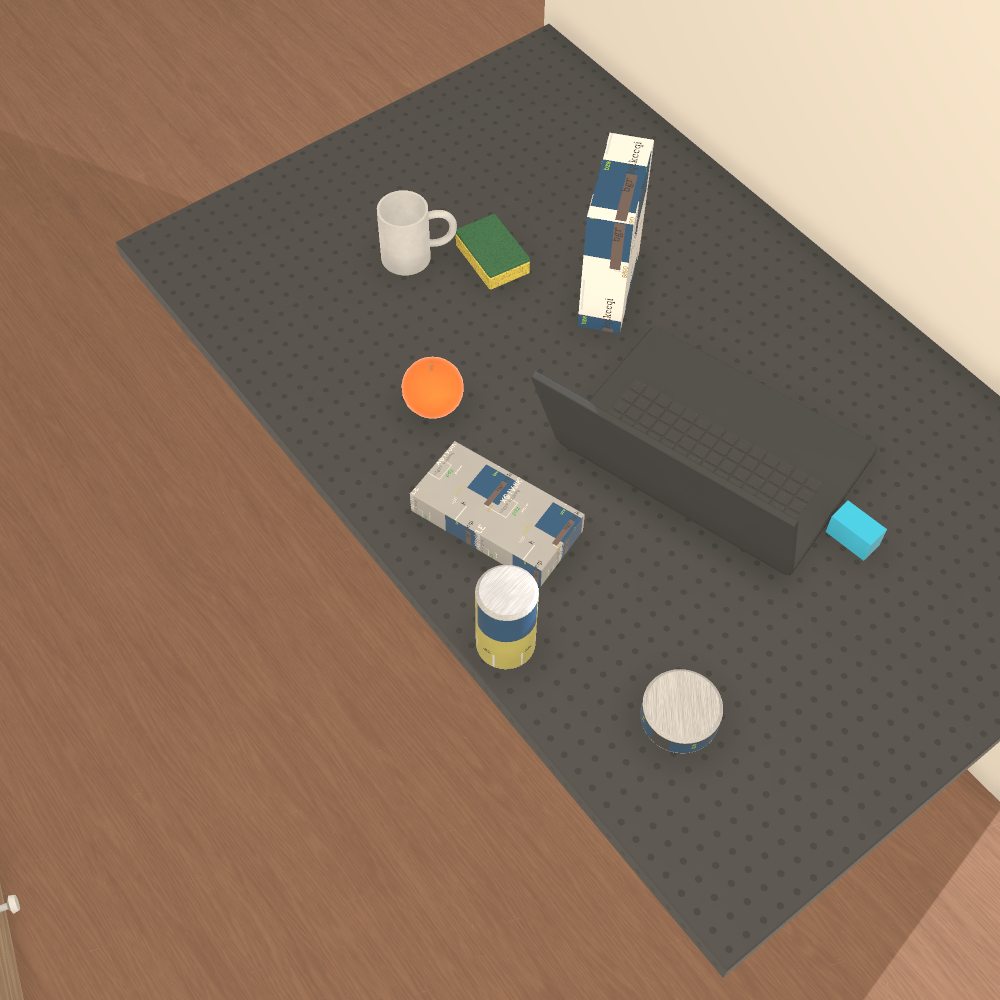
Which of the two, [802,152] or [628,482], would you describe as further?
[802,152]

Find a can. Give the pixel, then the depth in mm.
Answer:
(506, 616), 1391 mm

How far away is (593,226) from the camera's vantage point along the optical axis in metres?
1.602

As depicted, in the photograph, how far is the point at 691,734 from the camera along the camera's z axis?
1415 millimetres

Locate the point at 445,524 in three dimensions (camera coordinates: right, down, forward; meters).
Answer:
(-0.063, 0.028, 1.575)

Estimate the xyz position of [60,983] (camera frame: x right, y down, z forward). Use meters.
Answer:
(-0.659, 0.725, 2.040)

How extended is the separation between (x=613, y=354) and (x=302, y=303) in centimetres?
41.1

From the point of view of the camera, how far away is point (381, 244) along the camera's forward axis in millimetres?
1779

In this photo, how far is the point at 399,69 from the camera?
315.7cm

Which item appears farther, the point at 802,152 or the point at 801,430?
the point at 802,152

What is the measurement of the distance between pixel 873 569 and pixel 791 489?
133mm

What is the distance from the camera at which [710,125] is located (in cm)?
189.1

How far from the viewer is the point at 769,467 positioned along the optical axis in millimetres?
1626

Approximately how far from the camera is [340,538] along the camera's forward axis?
2.467 meters

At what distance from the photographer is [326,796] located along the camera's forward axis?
2.202 metres

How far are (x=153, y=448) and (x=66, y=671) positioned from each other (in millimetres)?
472

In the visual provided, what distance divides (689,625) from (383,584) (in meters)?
0.986
